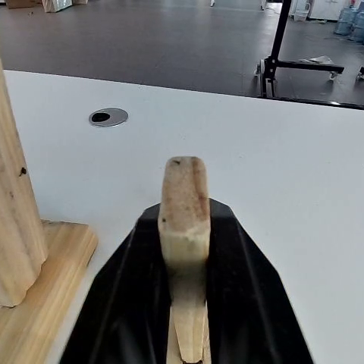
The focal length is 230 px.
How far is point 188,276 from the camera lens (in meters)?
0.066

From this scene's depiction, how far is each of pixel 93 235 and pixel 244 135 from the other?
216 mm

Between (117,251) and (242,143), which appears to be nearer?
(117,251)

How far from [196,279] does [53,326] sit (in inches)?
4.84

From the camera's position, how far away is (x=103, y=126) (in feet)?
1.005

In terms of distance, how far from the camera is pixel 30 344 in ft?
0.407

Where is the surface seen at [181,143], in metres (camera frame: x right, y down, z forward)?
(-0.001, -0.048, 0.285)

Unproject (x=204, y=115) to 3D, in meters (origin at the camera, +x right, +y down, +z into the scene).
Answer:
(0.032, -0.092, 0.326)

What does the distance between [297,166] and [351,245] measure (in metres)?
0.098

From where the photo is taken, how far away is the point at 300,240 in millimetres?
194

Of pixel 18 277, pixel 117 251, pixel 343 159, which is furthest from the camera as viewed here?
pixel 343 159

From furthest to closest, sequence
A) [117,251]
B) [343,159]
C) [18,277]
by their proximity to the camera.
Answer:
[343,159] → [18,277] → [117,251]

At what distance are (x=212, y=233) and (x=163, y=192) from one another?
19mm

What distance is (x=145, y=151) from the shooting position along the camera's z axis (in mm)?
273

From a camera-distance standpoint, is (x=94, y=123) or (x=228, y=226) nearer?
(x=228, y=226)

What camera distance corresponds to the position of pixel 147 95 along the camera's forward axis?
36.2 cm

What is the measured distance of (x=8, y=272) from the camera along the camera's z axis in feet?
0.394

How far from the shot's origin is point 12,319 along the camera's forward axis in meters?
0.131

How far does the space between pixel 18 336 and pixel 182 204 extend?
0.140m

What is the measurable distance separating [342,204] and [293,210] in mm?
49

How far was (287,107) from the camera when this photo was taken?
1.123 ft

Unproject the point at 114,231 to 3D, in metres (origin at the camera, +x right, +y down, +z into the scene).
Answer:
(-0.058, 0.043, 0.196)

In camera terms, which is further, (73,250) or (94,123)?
(94,123)
